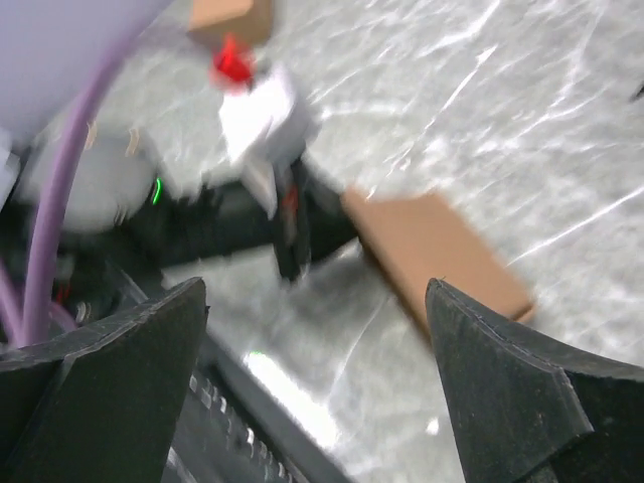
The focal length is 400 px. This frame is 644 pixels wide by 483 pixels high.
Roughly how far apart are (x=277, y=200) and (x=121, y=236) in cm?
8.9

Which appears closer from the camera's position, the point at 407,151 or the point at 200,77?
the point at 407,151

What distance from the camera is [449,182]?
385mm

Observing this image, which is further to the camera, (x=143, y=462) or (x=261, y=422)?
(x=261, y=422)

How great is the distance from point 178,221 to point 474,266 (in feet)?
0.689

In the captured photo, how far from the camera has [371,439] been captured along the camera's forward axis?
317mm

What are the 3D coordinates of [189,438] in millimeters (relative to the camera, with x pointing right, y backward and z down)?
(-126, -354, 179)

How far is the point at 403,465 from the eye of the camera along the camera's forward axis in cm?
30.4

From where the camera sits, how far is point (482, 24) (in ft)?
1.473

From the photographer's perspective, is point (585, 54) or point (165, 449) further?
point (585, 54)

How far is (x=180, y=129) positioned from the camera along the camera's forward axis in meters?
0.515

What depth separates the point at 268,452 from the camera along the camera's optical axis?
334 mm

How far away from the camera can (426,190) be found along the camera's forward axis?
1.272ft

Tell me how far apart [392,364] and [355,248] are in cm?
11.3

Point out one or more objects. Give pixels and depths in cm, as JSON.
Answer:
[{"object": "paper box", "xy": [438, 253], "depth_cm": 29.3}]

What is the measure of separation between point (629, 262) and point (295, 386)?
0.296m

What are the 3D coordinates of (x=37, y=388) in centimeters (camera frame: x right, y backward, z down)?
(-4.8, -6.5, 2.5)

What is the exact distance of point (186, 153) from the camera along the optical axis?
0.495 m
